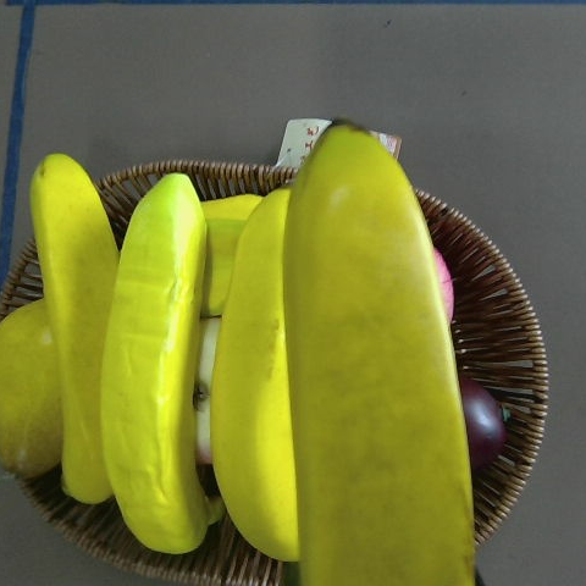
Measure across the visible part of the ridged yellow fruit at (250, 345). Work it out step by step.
Actual span ≈ 14.7 cm
Opposite edges: (247, 221), (256, 547)
Span in the image = sqrt((256 - 247)^2 + (547 - 221)^2) = 326 px
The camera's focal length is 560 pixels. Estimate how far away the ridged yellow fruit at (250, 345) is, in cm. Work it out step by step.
Depth = focal length * actual span / span in the image = 560 * 14.7 / 326 = 25.3 cm
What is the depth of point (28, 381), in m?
0.283
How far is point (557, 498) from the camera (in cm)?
32.8
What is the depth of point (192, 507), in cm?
25.9
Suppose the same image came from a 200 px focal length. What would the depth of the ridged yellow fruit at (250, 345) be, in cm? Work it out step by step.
Depth = focal length * actual span / span in the image = 200 * 14.7 / 326 = 9.0 cm
